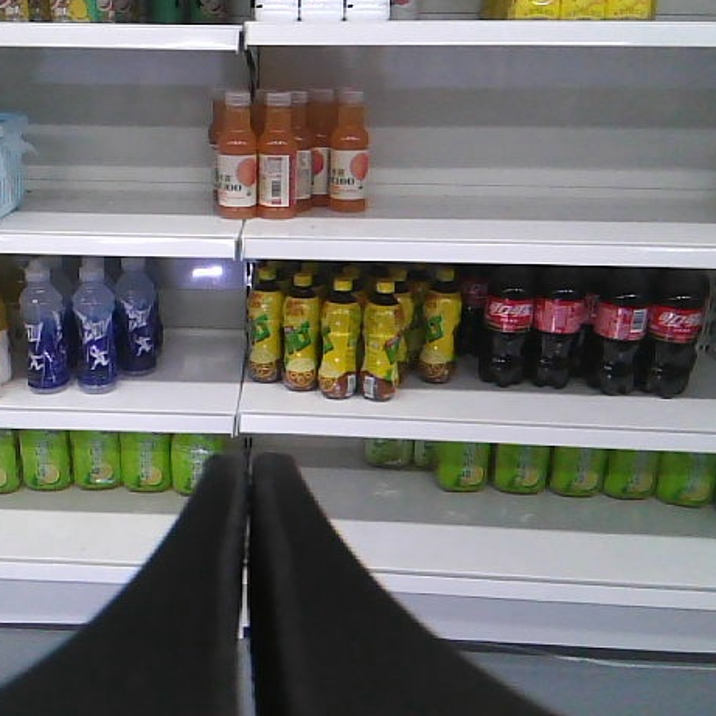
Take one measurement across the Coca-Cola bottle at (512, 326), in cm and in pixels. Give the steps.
Real size ≈ 7.4 cm
Opposite edges: (485, 323), (529, 328)
Size in the image = √((529 − 485)² + (328 − 323)²) = 44 px
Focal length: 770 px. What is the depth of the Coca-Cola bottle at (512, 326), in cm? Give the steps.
Depth = focal length × real size ÷ size in the image = 770 × 7.4 ÷ 44 = 129.5 cm
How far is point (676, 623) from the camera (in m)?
1.282
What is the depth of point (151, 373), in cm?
123.4
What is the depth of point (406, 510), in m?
1.439
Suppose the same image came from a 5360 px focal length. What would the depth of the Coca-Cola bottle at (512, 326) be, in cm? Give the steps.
Depth = focal length × real size ÷ size in the image = 5360 × 7.4 ÷ 44 = 901.5 cm
